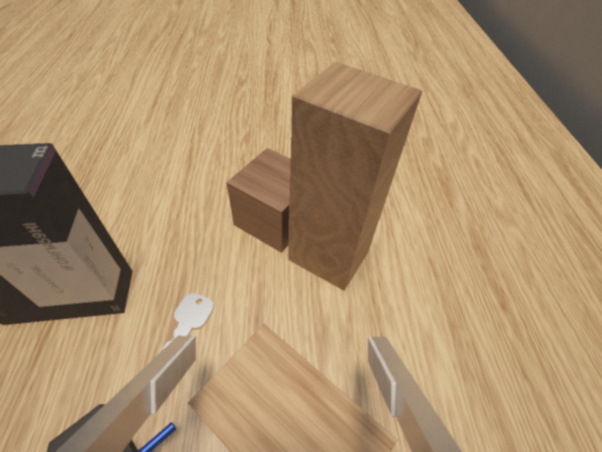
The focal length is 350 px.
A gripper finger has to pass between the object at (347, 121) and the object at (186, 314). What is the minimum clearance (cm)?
About 5 cm.
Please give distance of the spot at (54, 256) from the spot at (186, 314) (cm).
About 7 cm.
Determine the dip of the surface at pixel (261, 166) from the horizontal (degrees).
About 0°.
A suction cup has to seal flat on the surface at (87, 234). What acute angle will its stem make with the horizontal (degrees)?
About 0°.
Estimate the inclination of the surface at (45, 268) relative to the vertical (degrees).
About 0°.
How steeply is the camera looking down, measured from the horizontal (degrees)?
About 51°.
